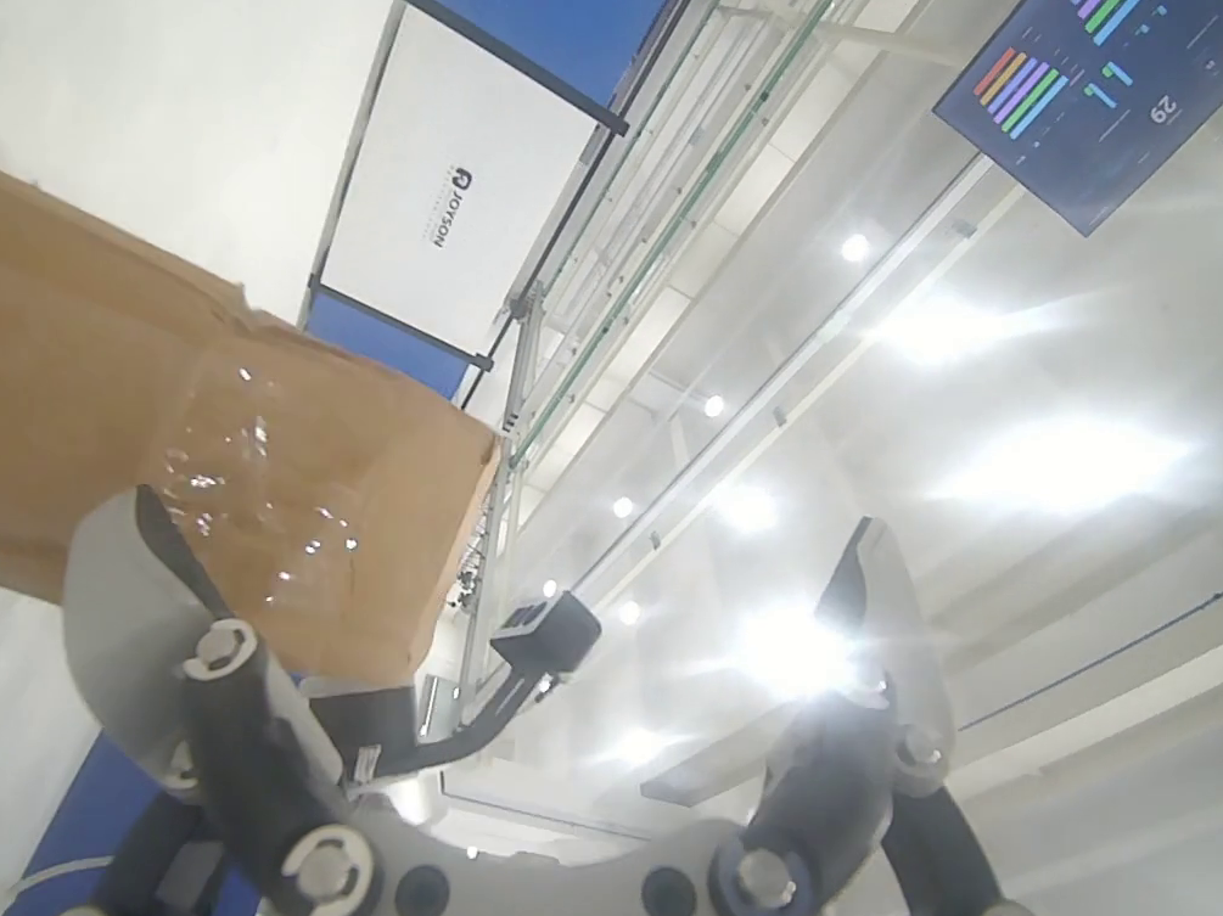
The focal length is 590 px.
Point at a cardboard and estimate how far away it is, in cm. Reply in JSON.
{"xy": [3, 361], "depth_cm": 10.8}
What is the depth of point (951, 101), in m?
2.36
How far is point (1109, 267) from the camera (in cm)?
339.6
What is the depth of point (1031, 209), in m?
3.56
